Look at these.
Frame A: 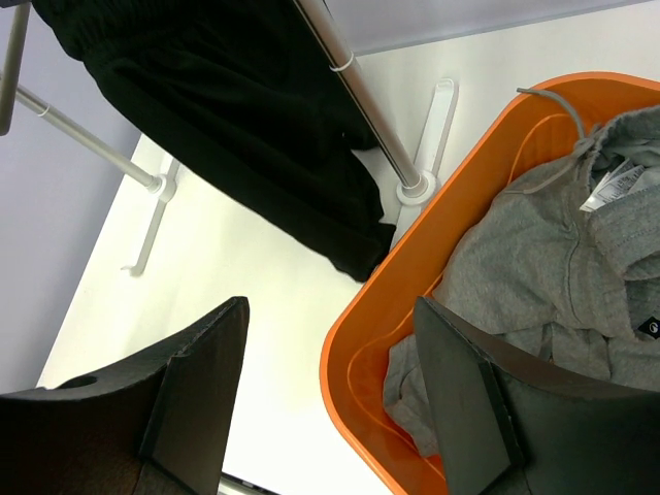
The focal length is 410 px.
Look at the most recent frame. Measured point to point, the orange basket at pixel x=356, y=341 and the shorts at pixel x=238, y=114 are 242 mm apart.
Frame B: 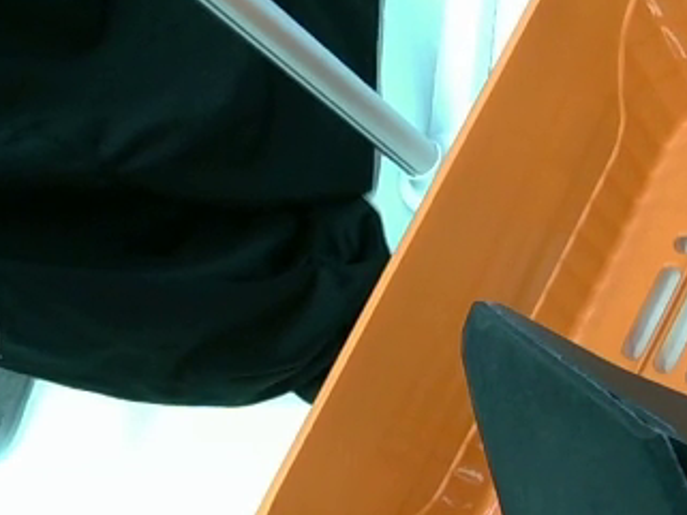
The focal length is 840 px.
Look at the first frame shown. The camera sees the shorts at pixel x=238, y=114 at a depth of 380 mm.
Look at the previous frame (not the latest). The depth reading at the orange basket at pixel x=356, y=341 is 386 mm.
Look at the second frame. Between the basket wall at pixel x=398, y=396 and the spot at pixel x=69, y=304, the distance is 150 mm.
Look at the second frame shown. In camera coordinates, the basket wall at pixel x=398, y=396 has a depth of 369 mm.
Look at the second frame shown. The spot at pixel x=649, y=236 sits 448 mm from the camera.
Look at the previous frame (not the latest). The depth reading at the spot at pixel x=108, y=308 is 754 mm.
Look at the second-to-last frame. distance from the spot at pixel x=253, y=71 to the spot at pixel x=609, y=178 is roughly 333 mm
